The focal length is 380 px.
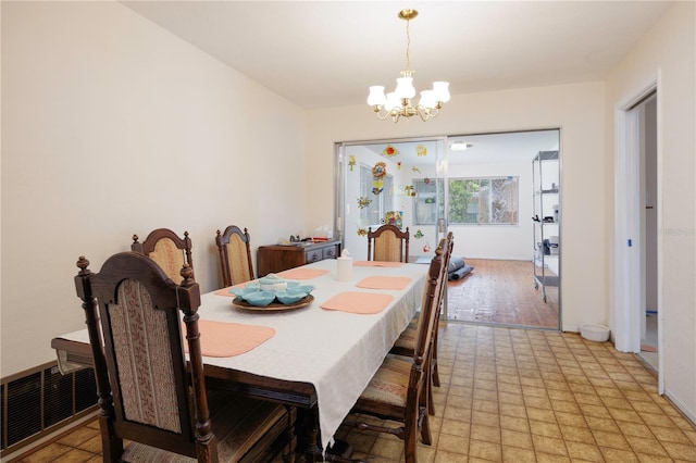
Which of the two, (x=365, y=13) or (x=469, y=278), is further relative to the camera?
(x=469, y=278)

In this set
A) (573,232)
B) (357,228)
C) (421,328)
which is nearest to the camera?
(421,328)

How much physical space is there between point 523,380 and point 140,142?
10.2 ft

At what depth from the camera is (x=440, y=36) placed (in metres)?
2.74

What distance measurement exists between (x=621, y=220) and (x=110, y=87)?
398cm

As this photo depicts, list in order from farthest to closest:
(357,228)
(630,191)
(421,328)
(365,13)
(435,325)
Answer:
(357,228)
(630,191)
(365,13)
(435,325)
(421,328)

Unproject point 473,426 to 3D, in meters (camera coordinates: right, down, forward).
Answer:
(0.70, 1.09, 2.12)

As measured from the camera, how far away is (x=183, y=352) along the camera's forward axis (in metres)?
1.02

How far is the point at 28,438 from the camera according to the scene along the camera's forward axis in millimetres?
1905

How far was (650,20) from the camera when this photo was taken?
2.53 m

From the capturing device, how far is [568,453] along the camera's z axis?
187 centimetres

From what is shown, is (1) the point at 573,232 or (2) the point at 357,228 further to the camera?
(2) the point at 357,228

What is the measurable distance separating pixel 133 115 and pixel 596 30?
3220mm

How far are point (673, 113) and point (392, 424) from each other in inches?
99.2

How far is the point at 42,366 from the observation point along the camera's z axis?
1.97 meters

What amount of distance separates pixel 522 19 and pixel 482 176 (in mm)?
6934

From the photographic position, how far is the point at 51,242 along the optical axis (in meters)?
1.99

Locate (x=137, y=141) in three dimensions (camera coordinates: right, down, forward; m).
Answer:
(-1.37, -0.59, 2.48)

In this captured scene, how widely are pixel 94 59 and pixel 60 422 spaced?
6.68 ft

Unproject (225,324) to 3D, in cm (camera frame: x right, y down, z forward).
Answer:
(-49, 37, 151)

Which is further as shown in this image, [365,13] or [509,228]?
[509,228]

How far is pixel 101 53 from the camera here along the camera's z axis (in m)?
2.24

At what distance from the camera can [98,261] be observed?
2238 mm
